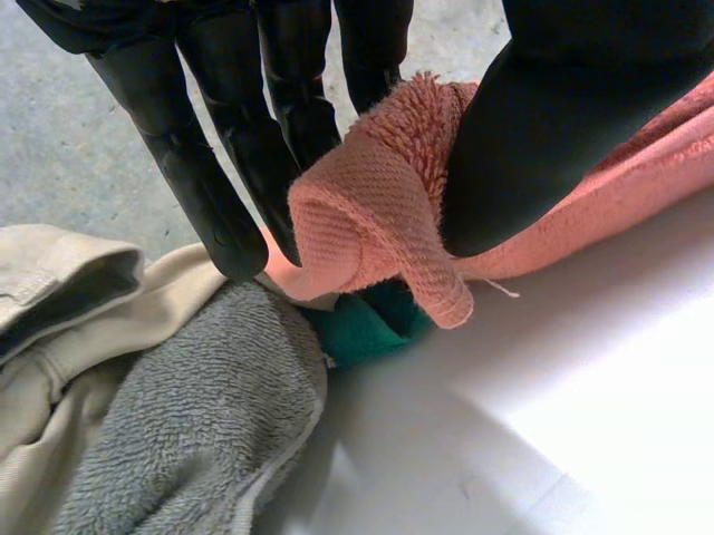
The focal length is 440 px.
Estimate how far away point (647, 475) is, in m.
0.138
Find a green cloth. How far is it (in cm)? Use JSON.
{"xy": [373, 322], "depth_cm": 24.4}
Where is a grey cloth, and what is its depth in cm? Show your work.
Position in the image: (214, 412)
Endpoints: (119, 387), (280, 481)
Apparent span = sqrt((280 - 119)**2 + (481 - 387)**2) = 186 px
Real span ~ 7.6 cm
Depth = focal length * real span / apparent span = 440 * 7.6 / 186 = 18.0 cm
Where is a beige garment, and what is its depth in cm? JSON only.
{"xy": [52, 407], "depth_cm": 16.2}
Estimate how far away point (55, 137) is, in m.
0.519
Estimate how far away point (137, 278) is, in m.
0.184
